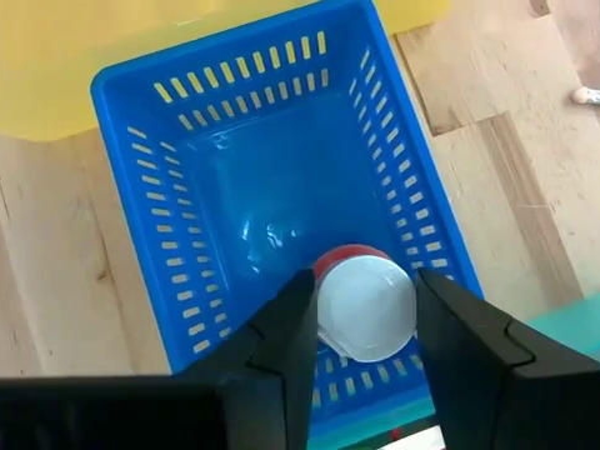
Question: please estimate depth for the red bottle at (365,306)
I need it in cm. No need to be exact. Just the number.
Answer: 10

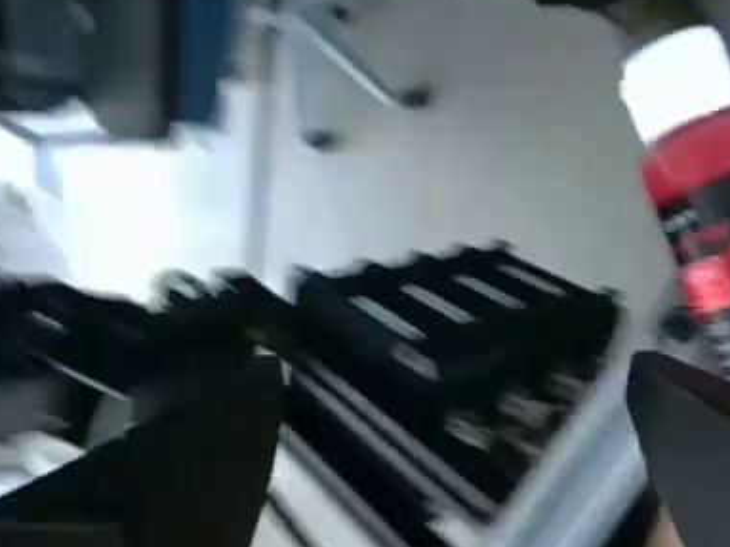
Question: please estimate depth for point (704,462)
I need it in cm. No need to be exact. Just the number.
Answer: 9

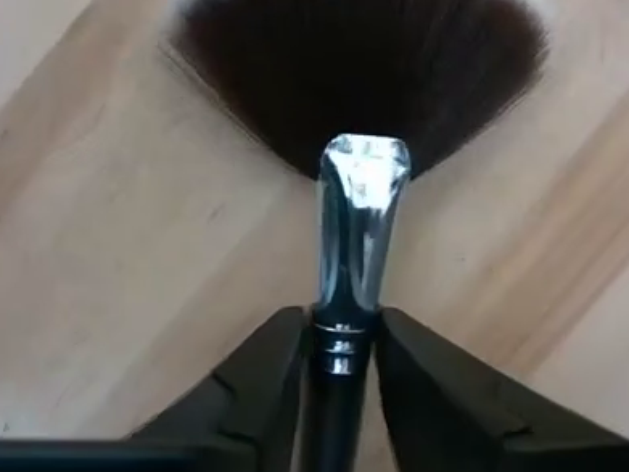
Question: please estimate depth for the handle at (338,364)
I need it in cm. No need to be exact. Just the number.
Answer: 9

